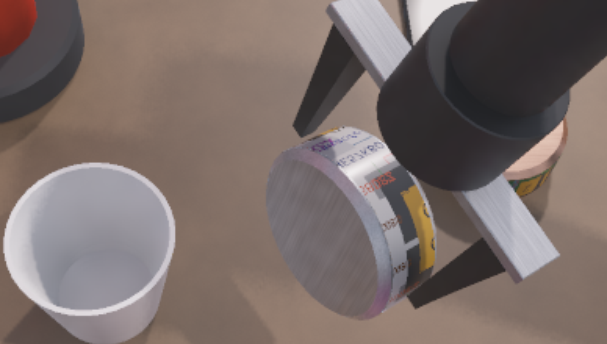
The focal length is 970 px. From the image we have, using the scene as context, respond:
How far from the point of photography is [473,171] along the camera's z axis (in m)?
0.343

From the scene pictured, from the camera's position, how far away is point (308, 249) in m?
0.448

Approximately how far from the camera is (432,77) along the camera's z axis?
12.75 inches

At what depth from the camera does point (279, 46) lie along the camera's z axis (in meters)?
0.687

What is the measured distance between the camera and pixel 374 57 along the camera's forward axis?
1.224 ft

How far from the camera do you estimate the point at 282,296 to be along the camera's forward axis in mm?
592

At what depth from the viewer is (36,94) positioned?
0.632 meters

